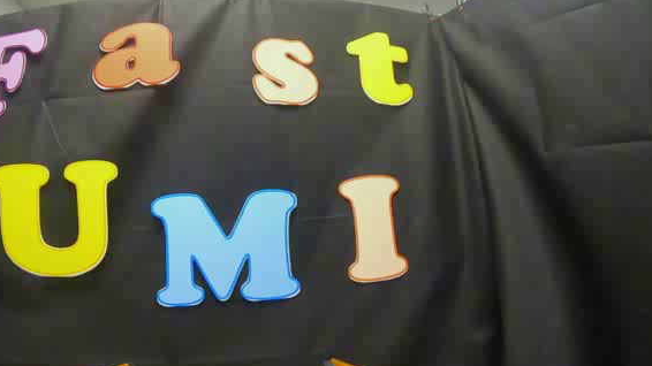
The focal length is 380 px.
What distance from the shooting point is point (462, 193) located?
41.91 inches

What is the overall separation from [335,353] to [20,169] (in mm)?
979

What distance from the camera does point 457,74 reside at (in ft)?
3.919

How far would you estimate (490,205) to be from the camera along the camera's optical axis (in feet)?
3.341

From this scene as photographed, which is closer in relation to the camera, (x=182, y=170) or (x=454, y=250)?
(x=182, y=170)

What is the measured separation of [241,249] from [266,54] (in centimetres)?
63.1

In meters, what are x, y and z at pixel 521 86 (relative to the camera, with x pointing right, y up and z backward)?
(0.613, 0.333, -0.984)

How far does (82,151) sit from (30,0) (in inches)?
83.65

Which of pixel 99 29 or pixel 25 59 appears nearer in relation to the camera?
pixel 25 59

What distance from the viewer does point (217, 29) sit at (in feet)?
3.263

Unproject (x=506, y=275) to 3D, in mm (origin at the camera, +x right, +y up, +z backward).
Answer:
(514, -265, -912)

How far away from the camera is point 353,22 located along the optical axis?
118.4 centimetres

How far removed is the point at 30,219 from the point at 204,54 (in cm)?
68.7

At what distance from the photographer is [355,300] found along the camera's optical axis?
92.0 centimetres

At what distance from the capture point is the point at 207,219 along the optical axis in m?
0.842

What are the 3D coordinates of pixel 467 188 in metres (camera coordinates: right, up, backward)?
(0.432, -0.009, -1.070)

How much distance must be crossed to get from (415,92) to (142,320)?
1.091m

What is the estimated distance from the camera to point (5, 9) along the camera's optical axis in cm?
147.2

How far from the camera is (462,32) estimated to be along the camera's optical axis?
3.912 feet

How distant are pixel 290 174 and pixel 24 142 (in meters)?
0.708
